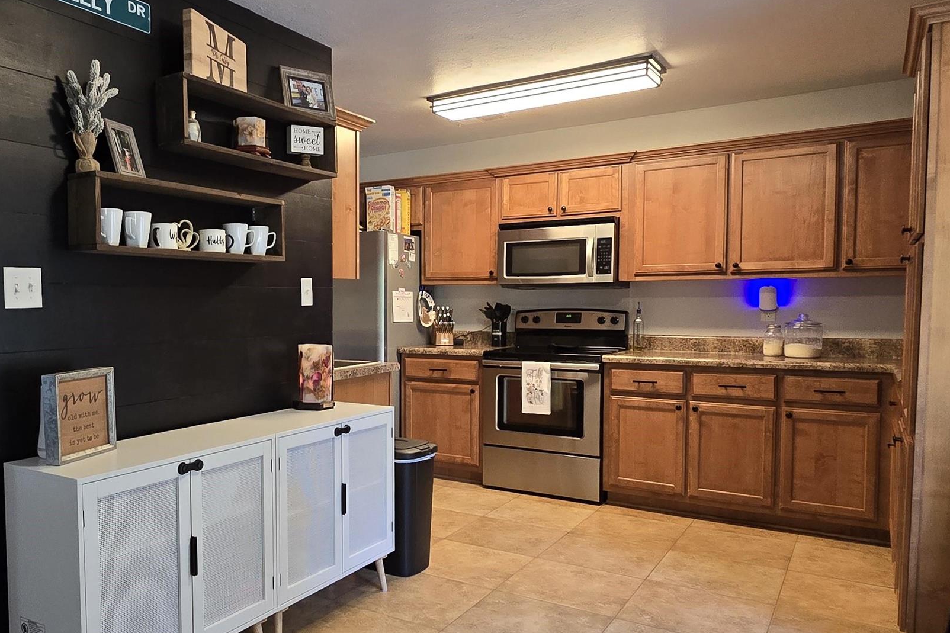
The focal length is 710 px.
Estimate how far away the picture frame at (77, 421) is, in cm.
213.7
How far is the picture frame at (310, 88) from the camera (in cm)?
307.2
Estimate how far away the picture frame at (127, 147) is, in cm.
237.9
